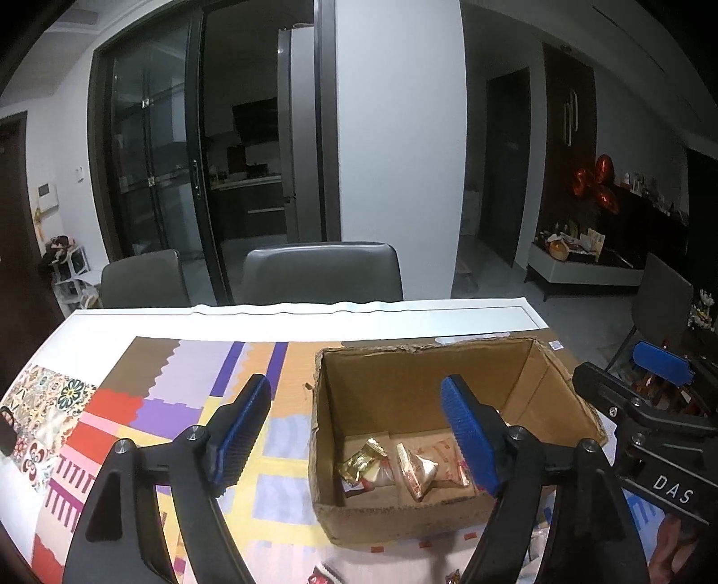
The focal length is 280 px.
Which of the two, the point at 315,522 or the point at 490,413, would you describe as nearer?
the point at 490,413

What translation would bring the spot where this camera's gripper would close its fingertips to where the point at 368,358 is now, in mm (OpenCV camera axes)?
(11, 13, 119)

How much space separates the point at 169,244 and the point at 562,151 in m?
3.047

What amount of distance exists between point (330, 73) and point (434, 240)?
0.949m

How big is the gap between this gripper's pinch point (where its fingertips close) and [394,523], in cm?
11.6

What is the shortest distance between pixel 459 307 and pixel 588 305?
2334mm

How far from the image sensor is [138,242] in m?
1.363

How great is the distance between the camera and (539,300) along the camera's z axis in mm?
1978

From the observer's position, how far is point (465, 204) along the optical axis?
309.5cm

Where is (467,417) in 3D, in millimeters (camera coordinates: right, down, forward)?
(40, 40, 87)

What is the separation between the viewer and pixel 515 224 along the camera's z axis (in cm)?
240.5

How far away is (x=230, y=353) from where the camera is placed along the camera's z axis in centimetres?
46.6

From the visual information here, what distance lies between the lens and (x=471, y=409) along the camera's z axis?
0.088m

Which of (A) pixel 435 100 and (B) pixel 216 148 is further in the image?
(B) pixel 216 148

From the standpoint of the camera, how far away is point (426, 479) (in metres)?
0.238

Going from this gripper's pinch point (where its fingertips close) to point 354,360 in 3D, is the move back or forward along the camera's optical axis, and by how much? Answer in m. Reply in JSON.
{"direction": "forward", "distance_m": 0.120}

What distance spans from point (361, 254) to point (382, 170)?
28.26 inches

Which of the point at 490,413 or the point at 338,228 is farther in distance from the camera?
the point at 338,228

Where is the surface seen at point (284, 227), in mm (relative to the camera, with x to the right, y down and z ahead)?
(-864, -937, 3170)

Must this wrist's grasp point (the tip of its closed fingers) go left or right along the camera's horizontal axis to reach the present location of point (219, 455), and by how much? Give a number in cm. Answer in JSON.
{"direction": "left", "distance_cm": 4.1}

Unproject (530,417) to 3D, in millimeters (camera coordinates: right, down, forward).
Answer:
(199, 127, 251)

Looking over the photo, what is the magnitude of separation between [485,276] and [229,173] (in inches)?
130.06

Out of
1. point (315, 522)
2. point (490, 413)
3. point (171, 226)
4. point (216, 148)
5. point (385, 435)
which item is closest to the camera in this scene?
point (490, 413)

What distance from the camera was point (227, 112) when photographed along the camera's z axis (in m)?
2.491

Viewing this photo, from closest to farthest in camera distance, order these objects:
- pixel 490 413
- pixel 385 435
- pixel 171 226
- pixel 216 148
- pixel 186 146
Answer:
pixel 490 413, pixel 385 435, pixel 186 146, pixel 171 226, pixel 216 148

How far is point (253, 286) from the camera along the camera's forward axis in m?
0.617

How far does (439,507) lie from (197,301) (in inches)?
73.37
